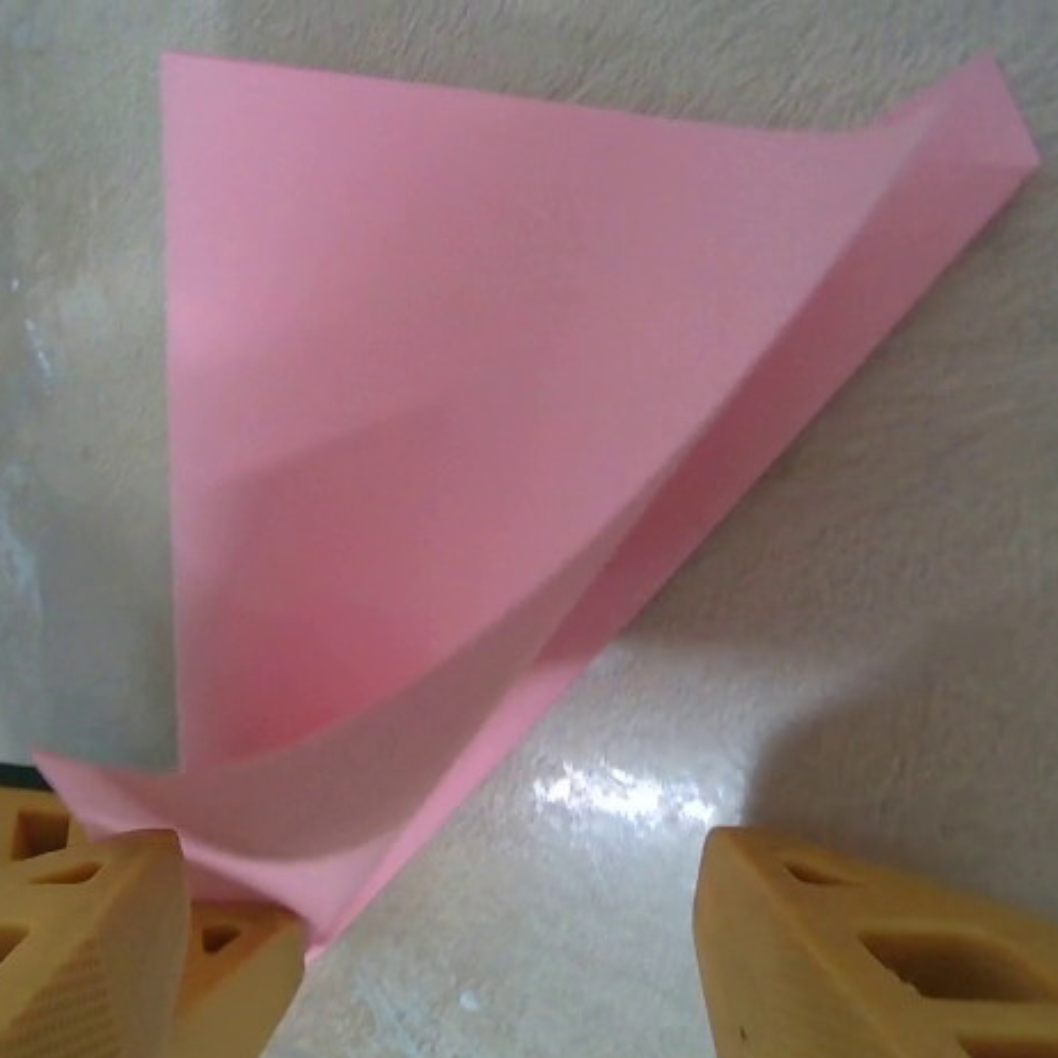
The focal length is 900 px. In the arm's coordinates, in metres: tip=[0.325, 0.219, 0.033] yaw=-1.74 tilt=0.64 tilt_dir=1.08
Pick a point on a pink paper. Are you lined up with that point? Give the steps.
Pink paper: at (495, 342)
Going straight down, the gripper lands at: (543, 782)
Gap right in the picture ~ -0.005 m
Gap up in the picture ~ 0.052 m
Picture right, in the arm's axes = (cos(yaw), sin(yaw)) = (cos(-1.74), sin(-1.74)) = (-0.168, -0.986)
Picture up, in the arm's axes = (-sin(yaw), cos(yaw)) = (0.986, -0.168)
Move = gap right * picture right + gap up * picture up = -0.005 * (-0.168, -0.986) + 0.052 * (0.986, -0.168) = (0.052, -0.004) m
Target = tip + move = (0.325, 0.219) + (0.052, -0.004) = (0.377, 0.215) m
Length of the move = sqrt(0.052**2 + (-0.004)**2) = 0.052 m
Lined up (within 0.02 m)? 0.052 >= 0.02, so no
